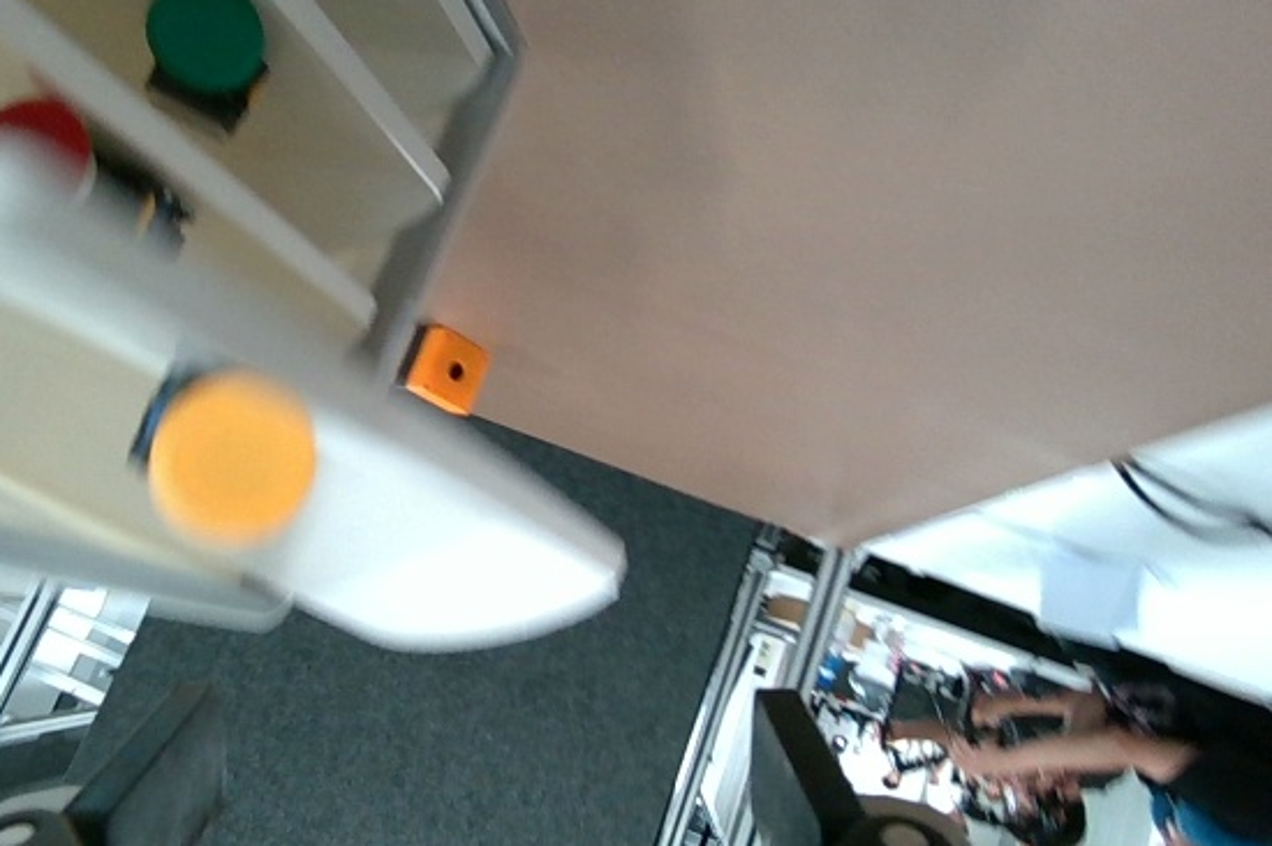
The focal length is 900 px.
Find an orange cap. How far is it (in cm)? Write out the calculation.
Location: (230, 461)
Endpoints: (193, 543), (257, 376)
Size in pixels = √((257 − 193)² + (543 − 376)²) = 179 px
Actual size ≈ 4.2 cm
Depth = focal length × actual size / size in pixels = 900 × 4.2 / 179 = 21.1 cm
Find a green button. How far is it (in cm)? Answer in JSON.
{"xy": [206, 28], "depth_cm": 30.8}
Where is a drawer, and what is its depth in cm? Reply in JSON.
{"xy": [424, 574], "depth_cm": 30.1}
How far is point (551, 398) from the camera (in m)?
1.18
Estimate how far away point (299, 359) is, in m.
0.23
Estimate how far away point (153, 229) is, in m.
0.33
